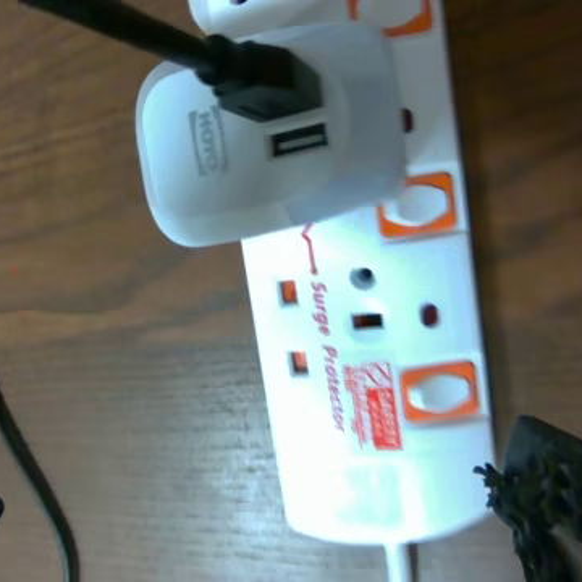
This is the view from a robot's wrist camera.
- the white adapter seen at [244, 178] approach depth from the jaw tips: 2 inches.
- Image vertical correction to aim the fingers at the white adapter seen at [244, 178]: Up.
